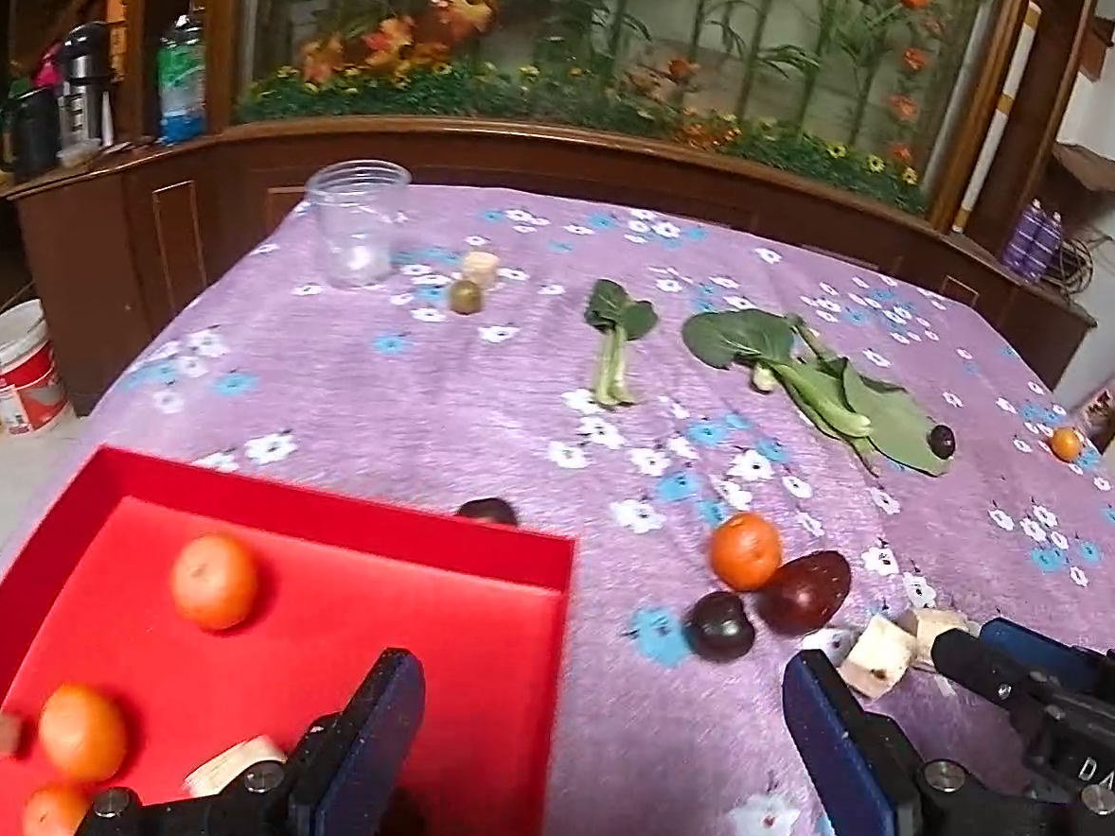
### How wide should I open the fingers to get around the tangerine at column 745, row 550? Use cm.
Approximately 3.4 centimeters.

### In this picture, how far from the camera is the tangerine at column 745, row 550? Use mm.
Approximately 242 millimeters.

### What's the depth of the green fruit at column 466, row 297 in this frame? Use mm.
Approximately 379 millimeters.

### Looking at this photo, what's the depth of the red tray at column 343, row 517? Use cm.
Approximately 21.6 centimeters.

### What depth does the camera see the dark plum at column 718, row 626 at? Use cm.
Approximately 22.1 centimeters.

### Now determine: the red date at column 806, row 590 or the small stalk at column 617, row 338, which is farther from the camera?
The small stalk.

